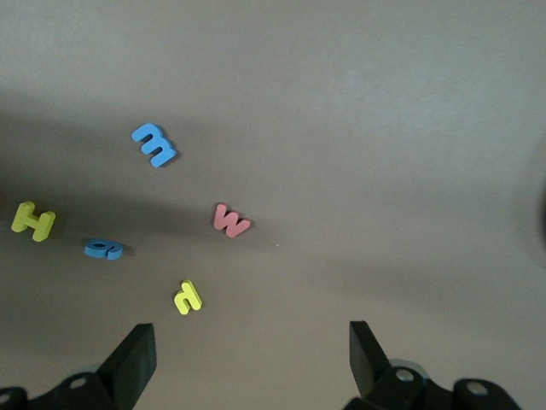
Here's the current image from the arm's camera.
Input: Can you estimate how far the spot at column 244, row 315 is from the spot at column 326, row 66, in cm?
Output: Estimated: 26.1 centimeters.
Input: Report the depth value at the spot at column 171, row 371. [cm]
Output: Depth: 37.2 centimeters.
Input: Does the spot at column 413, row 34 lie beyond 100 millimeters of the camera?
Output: yes
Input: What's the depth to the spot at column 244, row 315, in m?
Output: I'd say 0.355 meters.
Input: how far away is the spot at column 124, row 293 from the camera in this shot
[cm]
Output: Around 34.4 centimeters.
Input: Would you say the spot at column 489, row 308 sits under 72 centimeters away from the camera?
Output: yes
